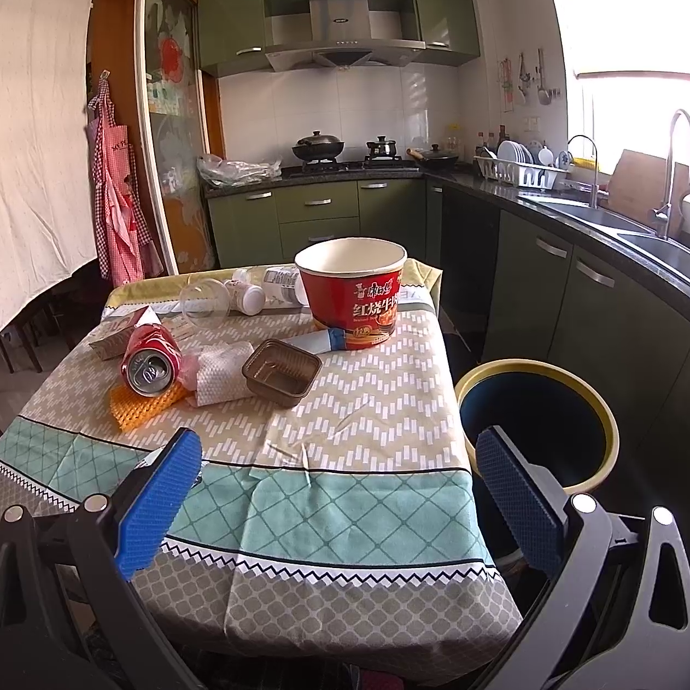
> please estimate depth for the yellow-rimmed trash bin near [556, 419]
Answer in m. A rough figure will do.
Roughly 0.41 m from the viewpoint.
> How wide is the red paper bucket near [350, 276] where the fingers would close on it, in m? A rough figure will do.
About 0.11 m, judging by the image.
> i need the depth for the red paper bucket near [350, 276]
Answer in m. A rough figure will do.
It's 0.35 m away.
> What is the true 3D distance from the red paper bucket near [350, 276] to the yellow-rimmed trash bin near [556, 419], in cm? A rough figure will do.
Approximately 37 cm.
